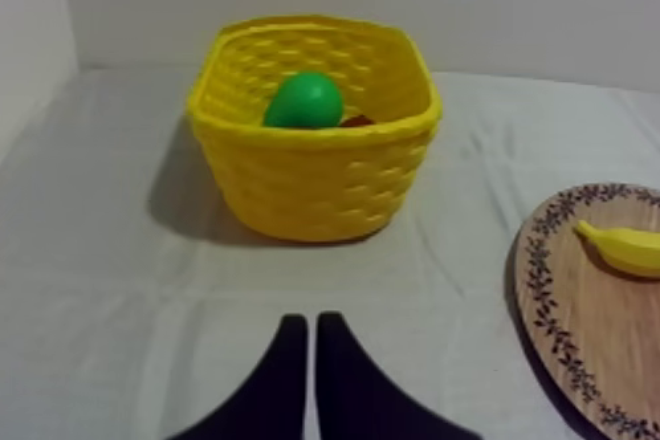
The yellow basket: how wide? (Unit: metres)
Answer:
0.164
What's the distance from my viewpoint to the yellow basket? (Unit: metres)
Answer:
0.343
